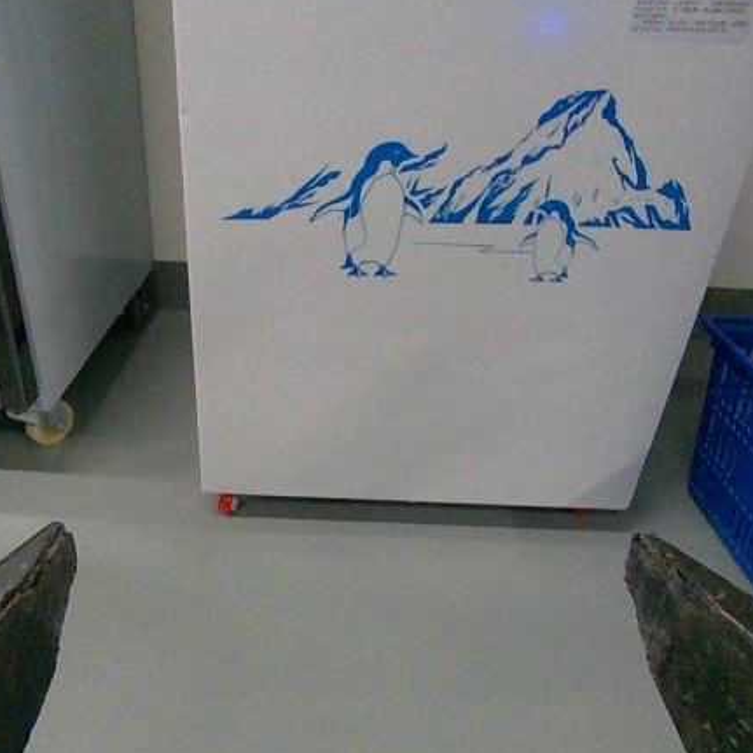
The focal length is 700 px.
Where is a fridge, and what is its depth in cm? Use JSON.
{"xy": [460, 189], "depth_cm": 61.7}
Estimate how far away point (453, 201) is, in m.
0.623
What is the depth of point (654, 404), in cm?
72.5
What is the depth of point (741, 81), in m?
0.557
